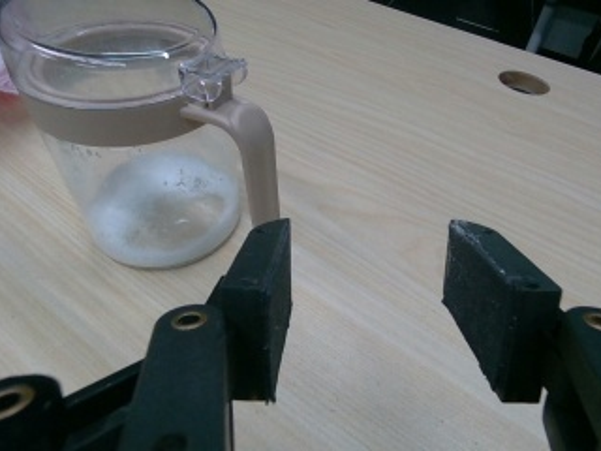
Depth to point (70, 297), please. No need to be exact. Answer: approximately 20 cm
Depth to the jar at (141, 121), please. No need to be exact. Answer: approximately 16 cm
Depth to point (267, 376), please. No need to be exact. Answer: approximately 8 cm
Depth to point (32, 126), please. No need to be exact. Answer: approximately 30 cm
